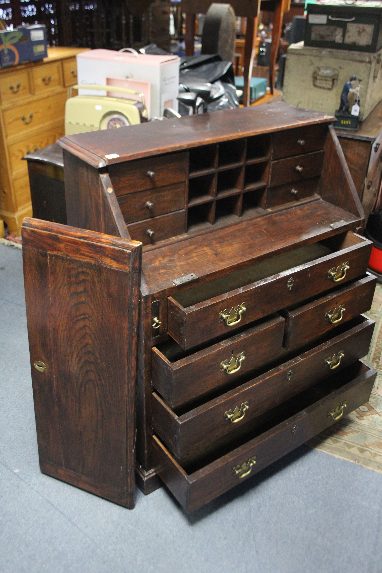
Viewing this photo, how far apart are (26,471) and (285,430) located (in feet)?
3.04

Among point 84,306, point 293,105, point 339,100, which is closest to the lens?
point 84,306

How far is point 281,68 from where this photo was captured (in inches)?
217

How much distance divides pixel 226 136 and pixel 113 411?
0.95 meters

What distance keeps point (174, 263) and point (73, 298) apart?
33 cm

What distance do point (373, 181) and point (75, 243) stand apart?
6.66 ft

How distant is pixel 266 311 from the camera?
1656mm

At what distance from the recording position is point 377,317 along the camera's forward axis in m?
2.73

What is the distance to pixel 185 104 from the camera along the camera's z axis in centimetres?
203

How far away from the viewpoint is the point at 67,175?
1.75 metres

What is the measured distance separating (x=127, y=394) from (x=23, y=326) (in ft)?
4.07

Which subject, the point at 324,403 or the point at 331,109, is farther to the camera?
the point at 331,109

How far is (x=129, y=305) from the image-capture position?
143cm

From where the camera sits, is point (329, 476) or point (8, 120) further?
point (8, 120)

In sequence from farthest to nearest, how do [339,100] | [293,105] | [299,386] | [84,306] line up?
[339,100] > [293,105] > [299,386] > [84,306]

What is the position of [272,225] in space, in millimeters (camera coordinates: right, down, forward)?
(295, -222, 1874)

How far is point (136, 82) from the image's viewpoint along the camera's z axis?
256cm

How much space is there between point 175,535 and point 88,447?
393 mm

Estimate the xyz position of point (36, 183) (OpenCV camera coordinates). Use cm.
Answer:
(-78, -52, 262)

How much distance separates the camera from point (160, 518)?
1704 mm

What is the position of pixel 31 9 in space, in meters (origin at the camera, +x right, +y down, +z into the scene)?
(-1.31, -2.27, 4.25)

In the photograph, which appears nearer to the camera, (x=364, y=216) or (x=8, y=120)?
(x=364, y=216)

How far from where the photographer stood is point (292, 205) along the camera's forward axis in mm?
2025
